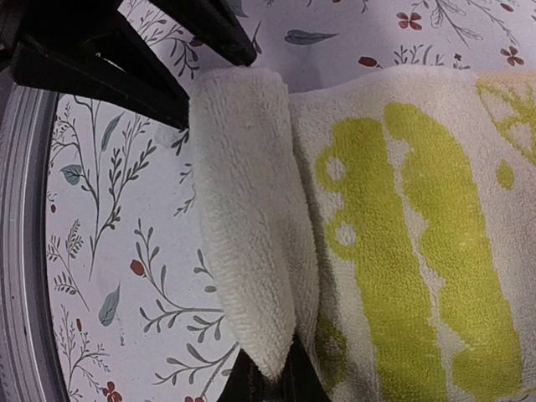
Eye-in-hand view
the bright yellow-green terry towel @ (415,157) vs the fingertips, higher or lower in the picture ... higher
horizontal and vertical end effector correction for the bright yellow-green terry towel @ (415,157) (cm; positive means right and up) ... 5.0, 6.2
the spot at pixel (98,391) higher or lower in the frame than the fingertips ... lower
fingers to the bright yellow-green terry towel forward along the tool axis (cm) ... 2.5
